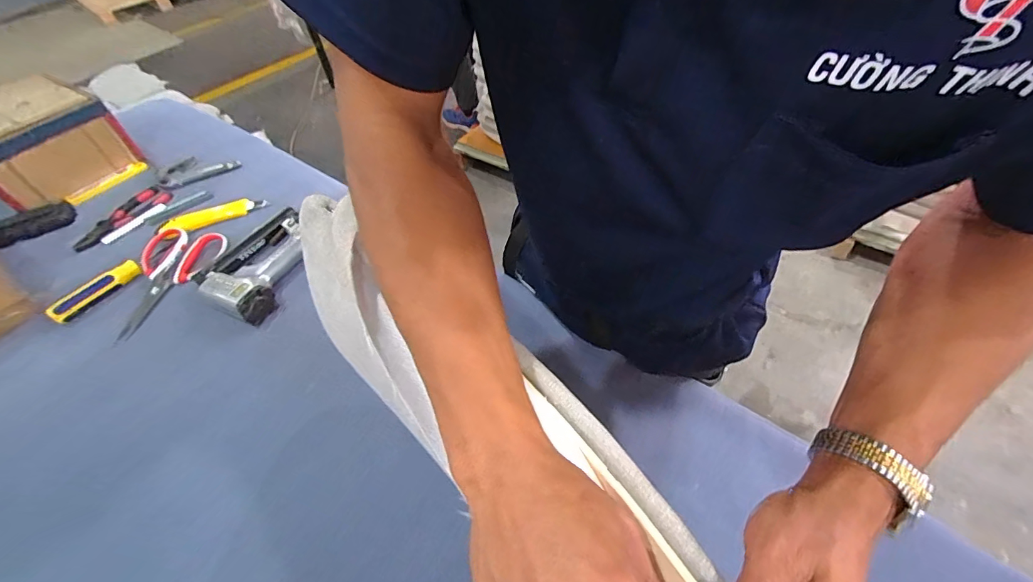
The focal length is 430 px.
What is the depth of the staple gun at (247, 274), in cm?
63.3
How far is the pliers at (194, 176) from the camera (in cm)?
80.4
